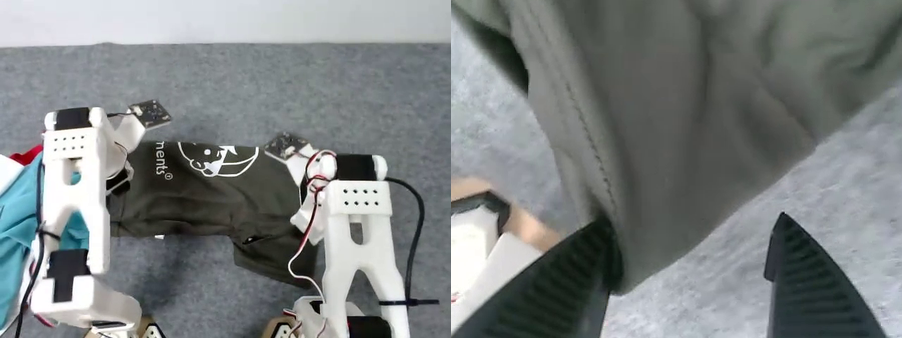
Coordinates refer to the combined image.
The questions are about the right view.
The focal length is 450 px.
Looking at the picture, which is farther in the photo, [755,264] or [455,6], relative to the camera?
[755,264]

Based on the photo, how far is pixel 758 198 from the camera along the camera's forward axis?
0.221 metres

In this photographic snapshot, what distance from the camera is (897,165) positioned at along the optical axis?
0.688 feet

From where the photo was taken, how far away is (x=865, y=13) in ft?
0.543

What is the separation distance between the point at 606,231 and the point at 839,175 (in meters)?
0.131

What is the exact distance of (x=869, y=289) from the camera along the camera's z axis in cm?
25.0

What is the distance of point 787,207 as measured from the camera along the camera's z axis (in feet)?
0.735

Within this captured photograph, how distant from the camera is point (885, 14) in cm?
16.6

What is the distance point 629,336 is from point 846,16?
21.0 centimetres

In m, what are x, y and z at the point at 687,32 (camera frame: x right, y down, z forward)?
(0.004, -0.051, 0.167)

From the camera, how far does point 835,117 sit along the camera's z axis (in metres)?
0.183

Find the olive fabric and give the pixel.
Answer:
(687, 79)

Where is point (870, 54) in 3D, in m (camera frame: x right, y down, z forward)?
(0.074, -0.043, 0.172)

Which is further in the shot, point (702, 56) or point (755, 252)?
point (755, 252)

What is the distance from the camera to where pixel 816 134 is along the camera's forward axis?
189mm

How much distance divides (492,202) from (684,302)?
0.385 ft

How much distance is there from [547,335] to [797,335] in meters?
0.047

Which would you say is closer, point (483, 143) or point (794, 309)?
point (794, 309)
